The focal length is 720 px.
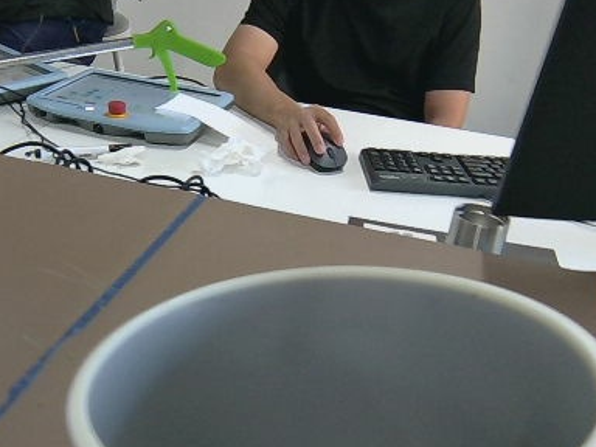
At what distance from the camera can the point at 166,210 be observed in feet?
2.33

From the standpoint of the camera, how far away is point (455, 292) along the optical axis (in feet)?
0.45

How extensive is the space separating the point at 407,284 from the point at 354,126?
1203 mm

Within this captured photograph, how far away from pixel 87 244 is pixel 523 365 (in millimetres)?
555

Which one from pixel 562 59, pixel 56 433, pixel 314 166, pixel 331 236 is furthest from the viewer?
pixel 314 166

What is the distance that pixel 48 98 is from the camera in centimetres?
118.2

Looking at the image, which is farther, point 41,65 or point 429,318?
point 41,65

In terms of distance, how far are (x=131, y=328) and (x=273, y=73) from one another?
1450mm

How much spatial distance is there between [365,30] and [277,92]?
1.012ft

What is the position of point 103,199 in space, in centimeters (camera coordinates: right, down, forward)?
(-19.6, -2.4, 71.7)

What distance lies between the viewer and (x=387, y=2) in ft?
4.80

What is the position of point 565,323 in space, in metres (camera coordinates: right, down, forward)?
(0.046, 0.017, 0.126)

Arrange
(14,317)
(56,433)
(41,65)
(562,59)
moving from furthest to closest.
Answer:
(41,65), (562,59), (14,317), (56,433)

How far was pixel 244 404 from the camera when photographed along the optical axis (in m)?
0.14

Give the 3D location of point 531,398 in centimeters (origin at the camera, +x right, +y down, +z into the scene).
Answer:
(4.2, 3.1, 12.8)

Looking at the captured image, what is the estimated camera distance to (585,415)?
0.381 ft

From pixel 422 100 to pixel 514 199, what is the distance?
0.85 meters

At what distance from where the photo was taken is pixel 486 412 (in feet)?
0.45

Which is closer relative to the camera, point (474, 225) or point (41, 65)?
point (474, 225)

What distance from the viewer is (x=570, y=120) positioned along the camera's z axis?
66.0 cm

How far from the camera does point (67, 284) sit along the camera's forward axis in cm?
57.2

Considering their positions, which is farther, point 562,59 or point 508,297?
point 562,59
